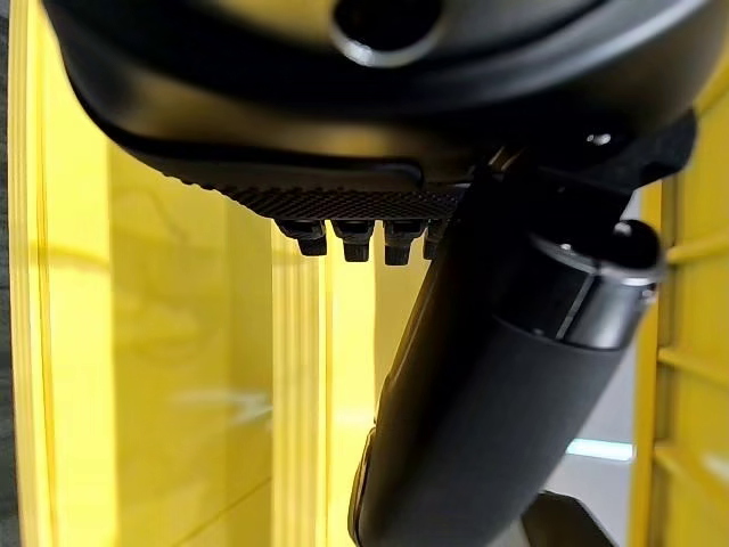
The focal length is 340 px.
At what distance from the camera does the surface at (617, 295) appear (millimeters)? 62 millimetres.
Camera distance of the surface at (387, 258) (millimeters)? 168 millimetres.
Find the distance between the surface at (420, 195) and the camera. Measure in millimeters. 80 millimetres.
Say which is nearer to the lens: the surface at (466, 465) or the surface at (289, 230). The surface at (466, 465).
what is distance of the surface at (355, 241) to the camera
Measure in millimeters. 159 millimetres.
